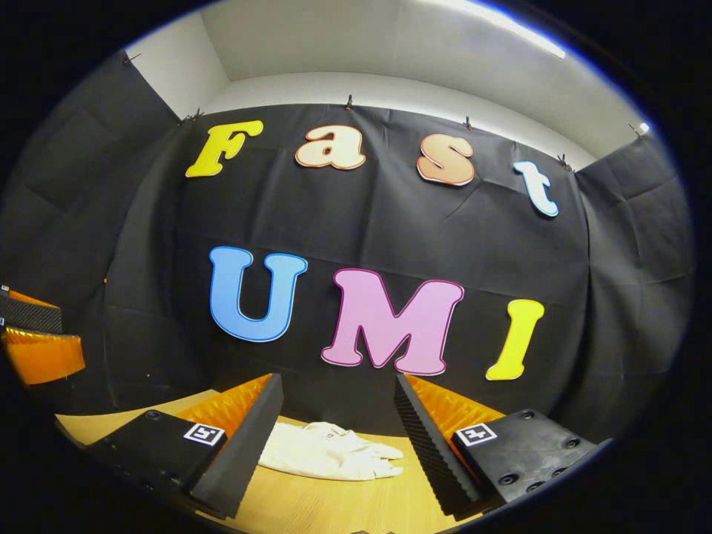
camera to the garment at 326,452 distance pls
About 47.0 cm.
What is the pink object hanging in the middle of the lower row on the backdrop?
It is a cut-out letter M.
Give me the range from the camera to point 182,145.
About 67.6 cm.
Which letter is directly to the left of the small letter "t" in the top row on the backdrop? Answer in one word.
s
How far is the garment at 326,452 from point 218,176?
About 107.5 cm.
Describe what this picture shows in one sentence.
A fisheye view shows a gripper with black and orange fingers over a wooden table with a white glove on it, in front of a black backdrop with colourful letters spelling "Fast UMI".
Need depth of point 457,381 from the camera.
About 59.1 cm.
